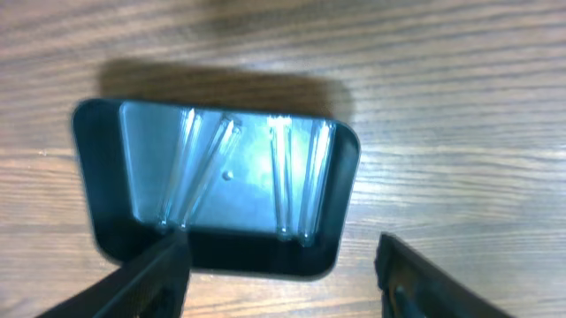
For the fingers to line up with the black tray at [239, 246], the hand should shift 4.4cm left.
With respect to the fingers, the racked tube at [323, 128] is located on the right.
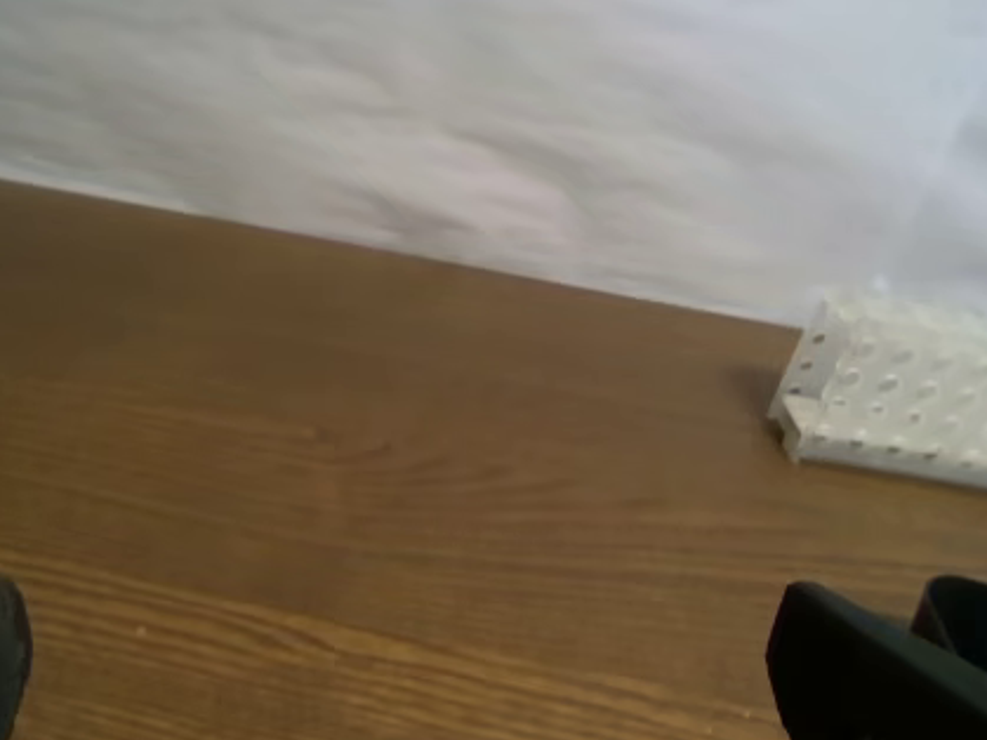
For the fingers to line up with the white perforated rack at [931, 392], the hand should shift 29.4cm right.
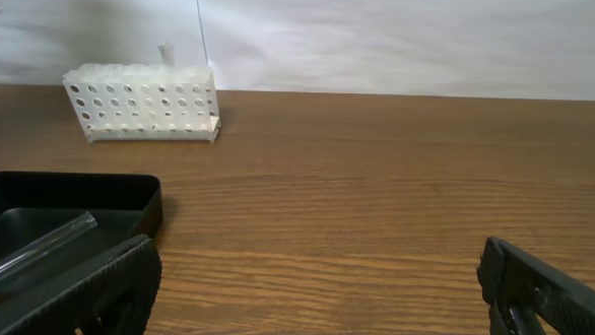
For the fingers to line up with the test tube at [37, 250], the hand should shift 25.8cm left.
